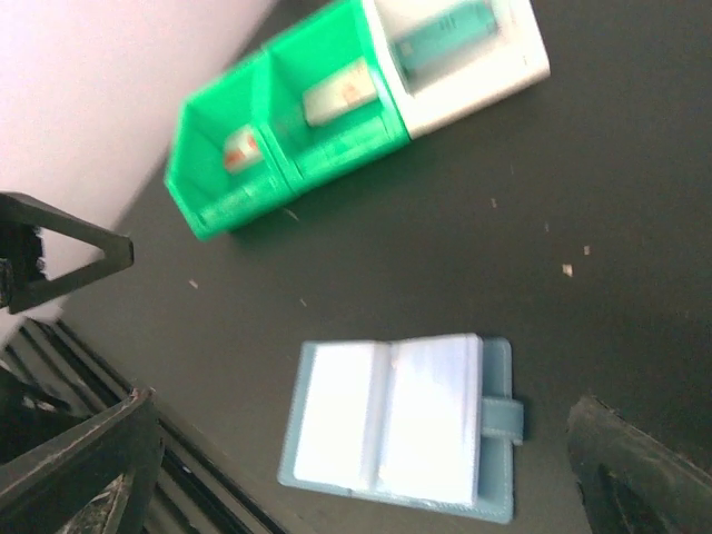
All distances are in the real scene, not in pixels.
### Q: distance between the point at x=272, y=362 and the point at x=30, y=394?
The direct distance between the point at x=272, y=362 and the point at x=30, y=394 works out to 219mm.

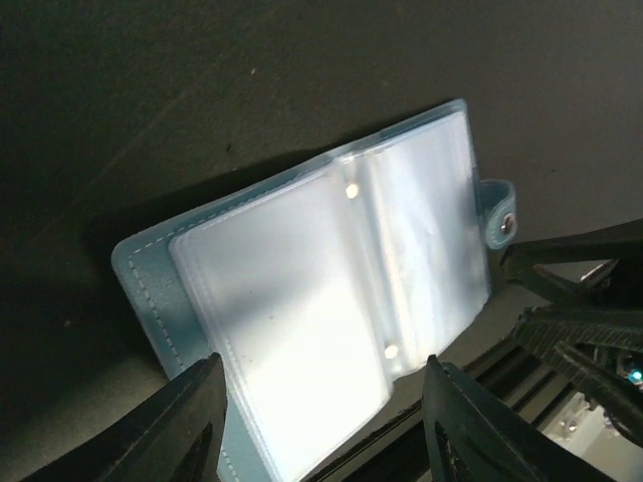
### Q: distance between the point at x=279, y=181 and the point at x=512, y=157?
The direct distance between the point at x=279, y=181 and the point at x=512, y=157 works out to 153mm.

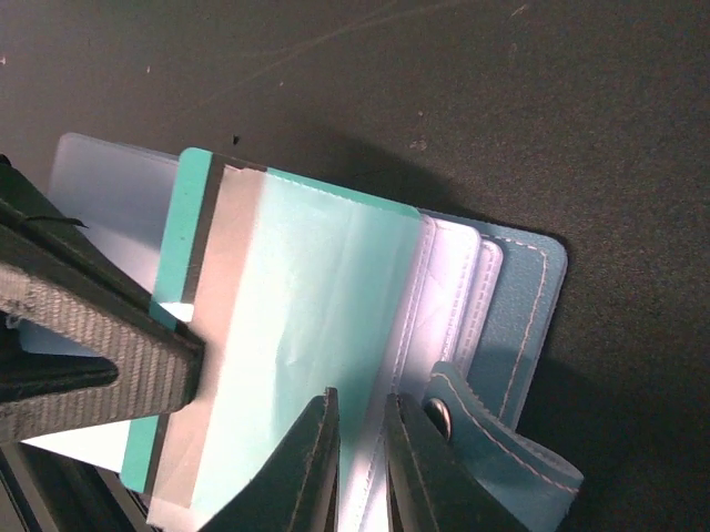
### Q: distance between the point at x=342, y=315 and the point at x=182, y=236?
The direct distance between the point at x=342, y=315 and the point at x=182, y=236 works out to 41mm.

